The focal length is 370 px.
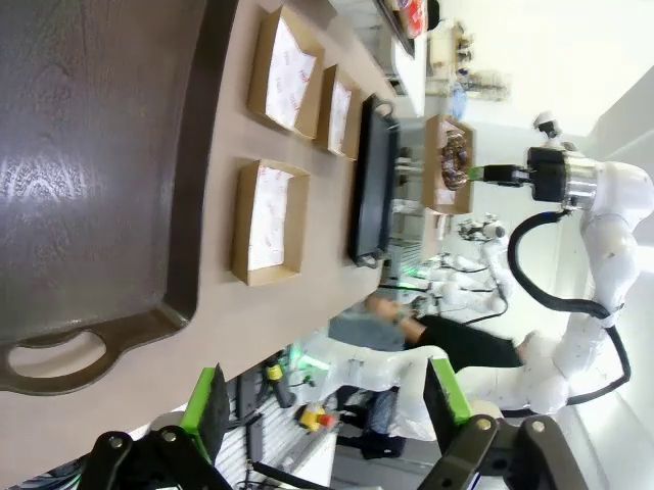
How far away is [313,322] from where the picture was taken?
66.4 cm

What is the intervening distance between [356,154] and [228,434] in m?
0.653

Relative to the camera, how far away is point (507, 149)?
13.563ft

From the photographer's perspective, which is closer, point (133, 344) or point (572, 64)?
point (133, 344)

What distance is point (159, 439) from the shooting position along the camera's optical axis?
0.088 metres

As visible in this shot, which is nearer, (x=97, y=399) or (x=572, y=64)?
(x=97, y=399)

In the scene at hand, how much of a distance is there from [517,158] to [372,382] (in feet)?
14.184

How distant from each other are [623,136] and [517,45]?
1.968 m

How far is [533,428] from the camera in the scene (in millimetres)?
86

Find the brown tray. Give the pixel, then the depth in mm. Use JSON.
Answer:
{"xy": [92, 153], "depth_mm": 225}

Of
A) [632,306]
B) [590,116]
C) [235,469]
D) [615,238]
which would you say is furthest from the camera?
[590,116]

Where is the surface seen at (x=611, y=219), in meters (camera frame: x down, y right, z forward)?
(-0.048, 0.459, 0.470)

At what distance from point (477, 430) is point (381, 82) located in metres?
0.923

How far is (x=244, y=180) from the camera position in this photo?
0.402m

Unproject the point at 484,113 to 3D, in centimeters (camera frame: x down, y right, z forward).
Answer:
(-158.6, 184.9, 385.1)

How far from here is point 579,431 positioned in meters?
2.585

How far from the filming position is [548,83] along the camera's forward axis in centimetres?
369.9

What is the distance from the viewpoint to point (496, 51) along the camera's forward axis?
3.927 meters
